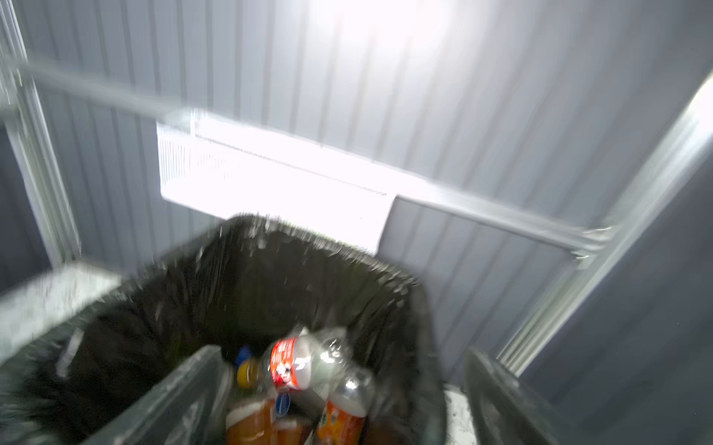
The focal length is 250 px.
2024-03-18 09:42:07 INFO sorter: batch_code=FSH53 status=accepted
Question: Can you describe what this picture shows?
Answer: A bin lined with a dark plastic bag holds several plastic bottles, with a grey ribbed wall and metal rails behind it.

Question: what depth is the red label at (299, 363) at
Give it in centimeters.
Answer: Approximately 31.9 centimetres

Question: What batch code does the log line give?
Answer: The batch code is FSH53.

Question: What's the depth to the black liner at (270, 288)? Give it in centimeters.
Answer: Approximately 42.4 centimetres

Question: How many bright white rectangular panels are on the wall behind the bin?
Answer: One

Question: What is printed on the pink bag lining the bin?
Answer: The bag is black, not pink.

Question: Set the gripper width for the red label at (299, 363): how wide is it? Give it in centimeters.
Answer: Approximately 5.6 centimetres

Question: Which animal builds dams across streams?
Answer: The beaver

